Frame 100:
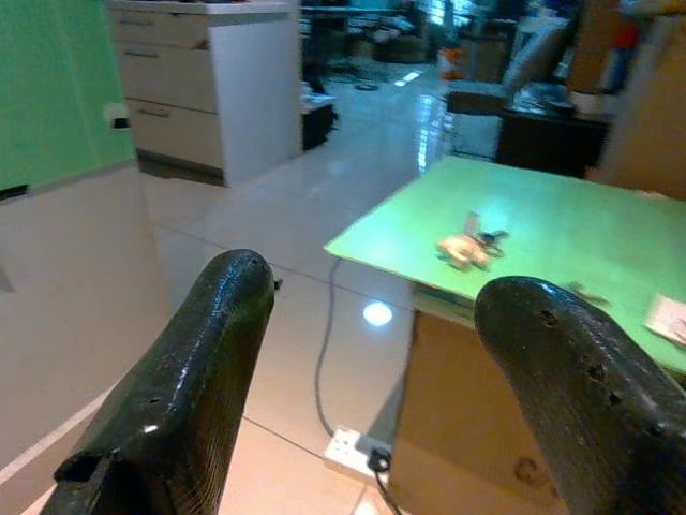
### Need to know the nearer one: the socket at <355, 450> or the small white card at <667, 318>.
The small white card is in front.

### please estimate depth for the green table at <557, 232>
Approximately 57.1 cm.

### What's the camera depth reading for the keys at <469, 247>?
48.4 cm, roughly.

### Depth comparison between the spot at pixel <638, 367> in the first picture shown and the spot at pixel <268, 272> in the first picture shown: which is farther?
The more distant is the spot at pixel <268, 272> in the first picture shown.

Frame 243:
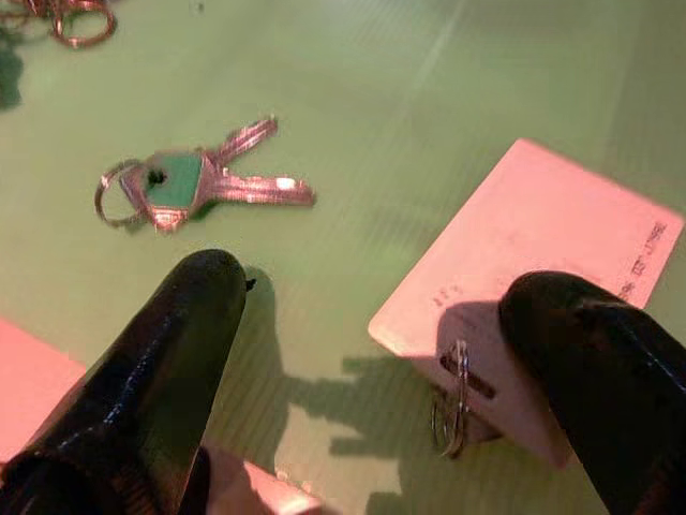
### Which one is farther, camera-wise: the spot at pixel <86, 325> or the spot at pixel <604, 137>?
The spot at pixel <604, 137> is further.

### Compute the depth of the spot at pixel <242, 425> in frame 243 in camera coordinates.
Depth: 10.8 cm.

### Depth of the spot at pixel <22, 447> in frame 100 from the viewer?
78.4 cm.

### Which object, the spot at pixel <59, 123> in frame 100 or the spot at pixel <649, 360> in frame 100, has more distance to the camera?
the spot at pixel <59, 123> in frame 100

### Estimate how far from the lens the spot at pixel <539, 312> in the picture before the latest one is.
Looks like 8.0 cm.

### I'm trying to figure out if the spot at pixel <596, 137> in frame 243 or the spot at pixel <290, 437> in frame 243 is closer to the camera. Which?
The spot at pixel <290, 437> in frame 243 sits closer.

